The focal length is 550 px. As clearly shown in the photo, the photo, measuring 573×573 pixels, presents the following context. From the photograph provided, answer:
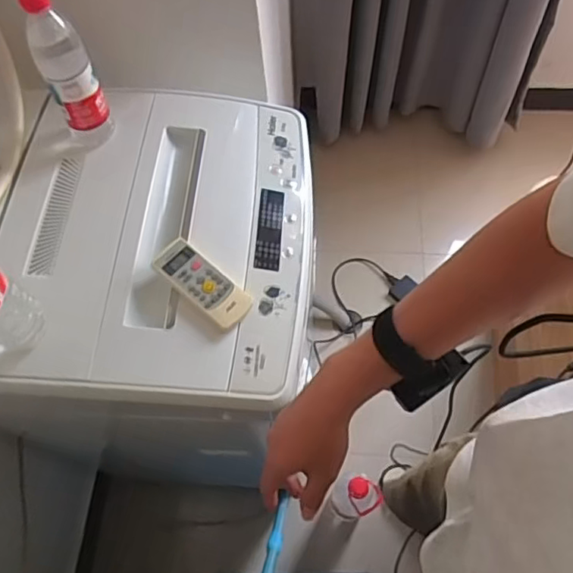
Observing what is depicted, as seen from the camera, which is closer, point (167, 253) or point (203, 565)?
point (167, 253)

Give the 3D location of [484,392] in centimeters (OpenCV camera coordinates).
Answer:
(39.2, 20.9, 111.0)

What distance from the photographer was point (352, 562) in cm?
132.8

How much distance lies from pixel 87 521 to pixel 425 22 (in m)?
1.70

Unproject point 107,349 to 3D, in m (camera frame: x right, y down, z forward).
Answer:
(-0.216, 0.074, 0.663)

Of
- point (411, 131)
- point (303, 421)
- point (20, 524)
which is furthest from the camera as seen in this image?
point (411, 131)

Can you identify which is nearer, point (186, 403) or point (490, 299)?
point (490, 299)

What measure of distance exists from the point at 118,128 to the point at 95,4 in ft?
0.82

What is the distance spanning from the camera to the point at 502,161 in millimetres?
2026

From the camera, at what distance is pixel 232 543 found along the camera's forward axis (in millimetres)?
1410

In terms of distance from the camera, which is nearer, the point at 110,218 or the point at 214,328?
the point at 214,328

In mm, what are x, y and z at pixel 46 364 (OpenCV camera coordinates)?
(-285, 91, 654)

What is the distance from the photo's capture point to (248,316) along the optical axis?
70.0 centimetres

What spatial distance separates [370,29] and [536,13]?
19.05 inches

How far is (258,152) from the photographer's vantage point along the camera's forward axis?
834 millimetres

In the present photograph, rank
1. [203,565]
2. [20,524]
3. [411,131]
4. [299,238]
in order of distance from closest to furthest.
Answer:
1. [299,238]
2. [20,524]
3. [203,565]
4. [411,131]

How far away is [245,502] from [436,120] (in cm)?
144.3

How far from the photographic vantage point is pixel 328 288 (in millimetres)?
1687

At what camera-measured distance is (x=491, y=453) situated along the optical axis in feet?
1.44

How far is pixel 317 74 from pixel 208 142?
119.7cm

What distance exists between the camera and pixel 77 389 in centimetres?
64.9

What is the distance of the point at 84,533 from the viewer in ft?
4.20

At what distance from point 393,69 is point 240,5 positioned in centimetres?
111.1
